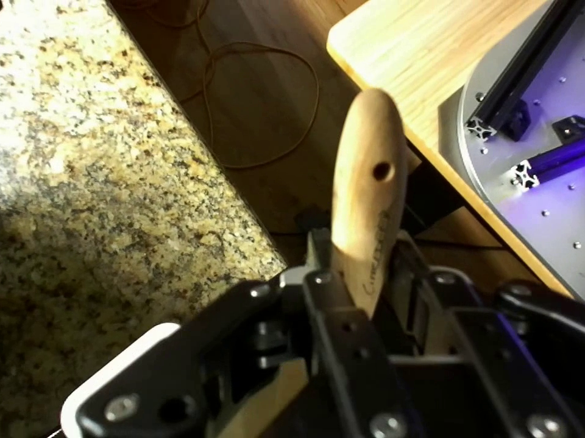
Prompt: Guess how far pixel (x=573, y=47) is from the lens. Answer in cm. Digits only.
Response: 46.5

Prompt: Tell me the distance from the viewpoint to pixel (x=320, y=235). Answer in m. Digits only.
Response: 0.161

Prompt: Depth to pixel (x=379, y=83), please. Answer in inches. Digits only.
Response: 17.6

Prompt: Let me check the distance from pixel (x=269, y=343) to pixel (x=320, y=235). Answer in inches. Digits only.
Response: 2.1

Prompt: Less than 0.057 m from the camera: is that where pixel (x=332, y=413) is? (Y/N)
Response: N

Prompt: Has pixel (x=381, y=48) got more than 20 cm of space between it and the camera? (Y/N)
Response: Y

